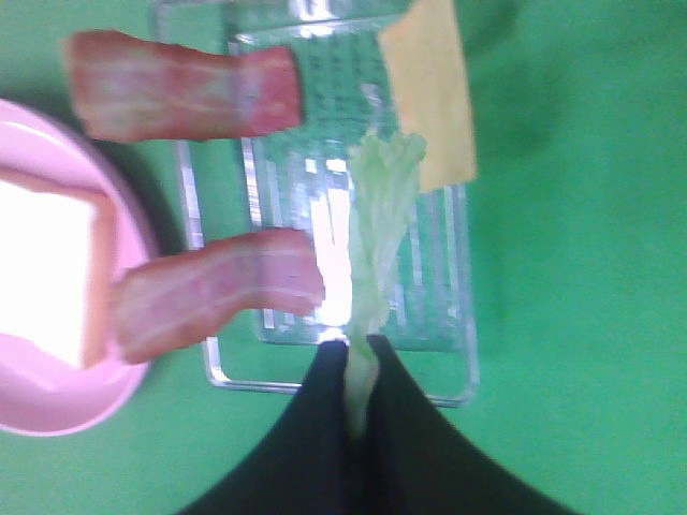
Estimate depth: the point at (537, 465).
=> Estimated at 28.8 cm.
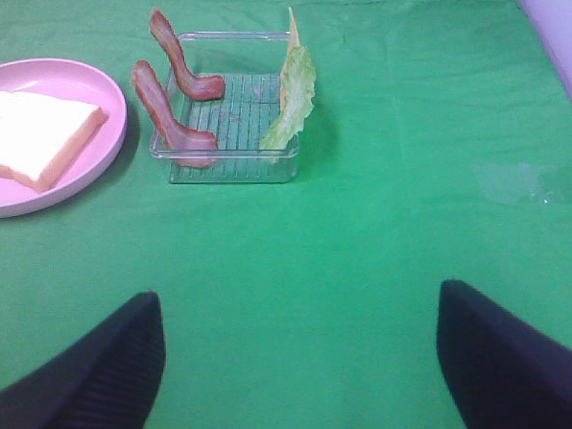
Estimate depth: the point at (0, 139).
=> Estimated at 44.9 cm.
